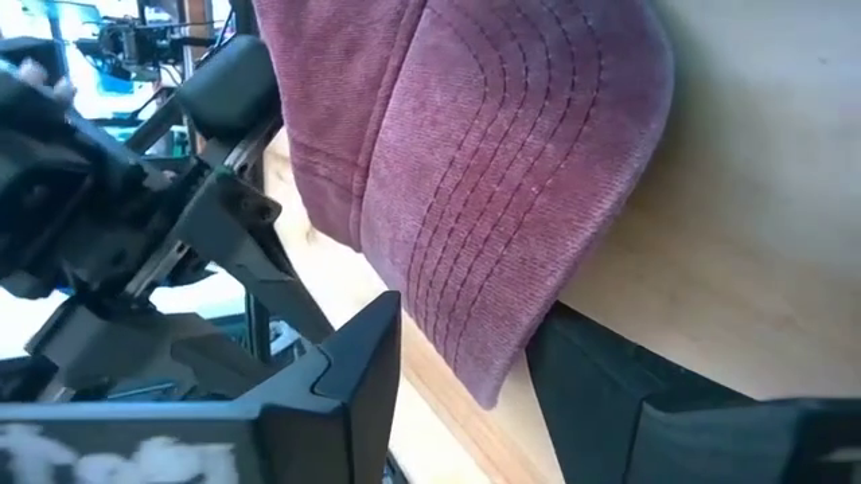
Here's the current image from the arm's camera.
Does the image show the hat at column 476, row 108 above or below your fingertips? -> Above.
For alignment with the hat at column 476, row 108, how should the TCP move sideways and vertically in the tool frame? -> Right by 0.0 inches; up by 1.9 inches.
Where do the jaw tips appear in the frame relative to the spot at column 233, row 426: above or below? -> Above.
